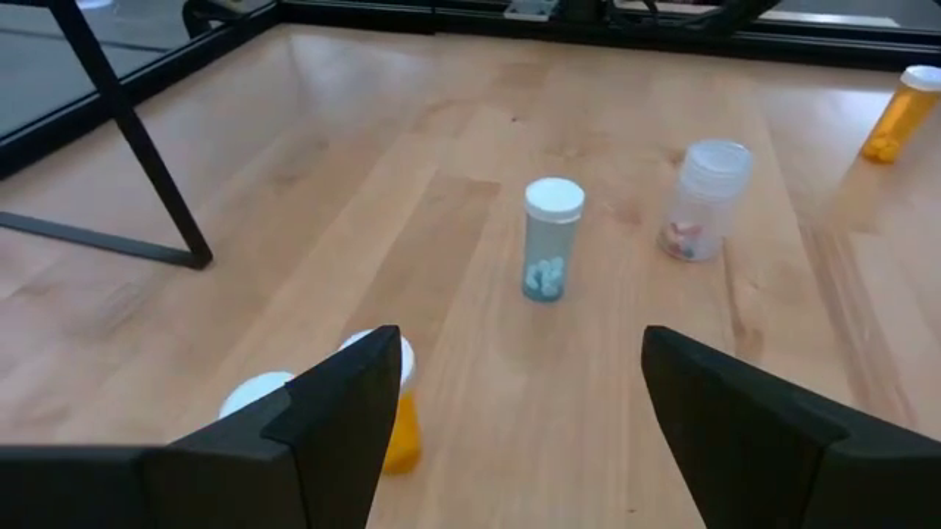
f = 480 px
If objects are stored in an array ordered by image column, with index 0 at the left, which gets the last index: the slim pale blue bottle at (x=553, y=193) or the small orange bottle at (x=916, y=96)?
the small orange bottle
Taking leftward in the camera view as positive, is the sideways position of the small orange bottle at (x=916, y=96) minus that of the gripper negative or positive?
negative
